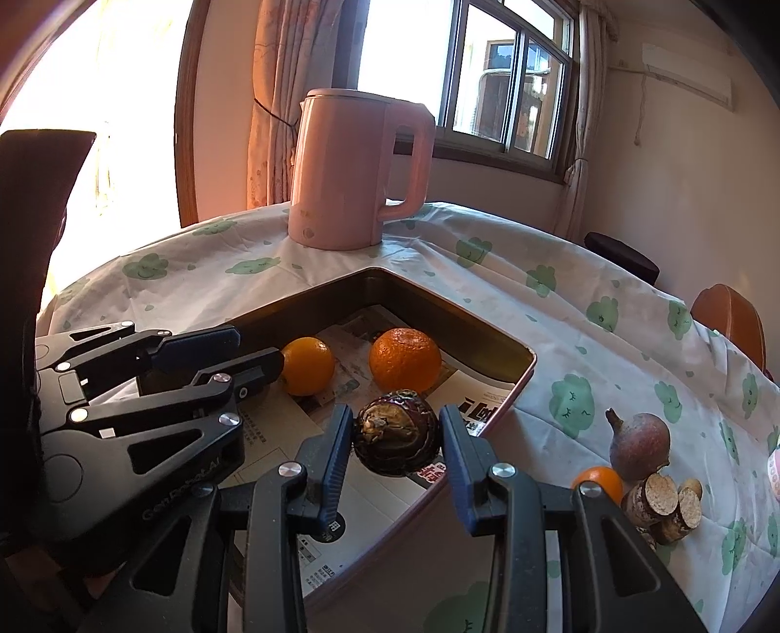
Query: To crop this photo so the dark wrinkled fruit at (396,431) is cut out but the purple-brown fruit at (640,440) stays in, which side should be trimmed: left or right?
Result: left
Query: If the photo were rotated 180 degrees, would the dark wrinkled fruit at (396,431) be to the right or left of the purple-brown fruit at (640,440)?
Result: right
